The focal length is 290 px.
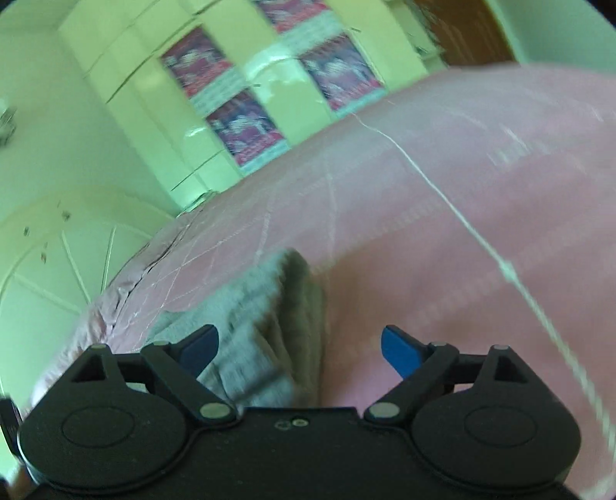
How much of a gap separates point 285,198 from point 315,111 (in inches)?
54.21

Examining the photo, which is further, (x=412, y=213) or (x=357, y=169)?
(x=357, y=169)

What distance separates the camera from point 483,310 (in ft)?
0.48

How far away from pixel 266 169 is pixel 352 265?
1.00 m

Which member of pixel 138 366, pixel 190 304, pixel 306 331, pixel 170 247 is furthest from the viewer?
pixel 170 247

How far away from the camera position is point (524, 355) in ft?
0.36

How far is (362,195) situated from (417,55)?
68.81 inches

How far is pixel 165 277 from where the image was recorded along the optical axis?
2.512 ft

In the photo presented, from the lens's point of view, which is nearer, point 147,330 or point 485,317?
point 485,317

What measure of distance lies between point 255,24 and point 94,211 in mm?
1517

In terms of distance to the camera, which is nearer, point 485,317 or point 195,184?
point 485,317

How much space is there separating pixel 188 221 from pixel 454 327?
142.1 cm

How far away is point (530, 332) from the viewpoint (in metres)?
0.12

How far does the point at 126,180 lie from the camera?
5.314ft

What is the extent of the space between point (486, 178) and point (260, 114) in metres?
1.78

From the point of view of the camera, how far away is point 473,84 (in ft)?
1.68

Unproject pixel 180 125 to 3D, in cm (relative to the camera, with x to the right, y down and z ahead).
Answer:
(-86.0, -97.2, 174.1)

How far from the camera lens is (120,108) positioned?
5.358 ft

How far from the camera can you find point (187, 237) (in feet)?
3.65

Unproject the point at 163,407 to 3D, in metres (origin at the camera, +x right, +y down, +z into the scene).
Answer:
(-0.031, 0.033, 0.053)

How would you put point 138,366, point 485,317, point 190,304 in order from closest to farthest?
point 138,366, point 485,317, point 190,304

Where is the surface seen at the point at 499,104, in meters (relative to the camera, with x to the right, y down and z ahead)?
(0.342, -0.272, 0.351)

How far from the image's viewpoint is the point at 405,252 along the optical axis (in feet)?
0.79
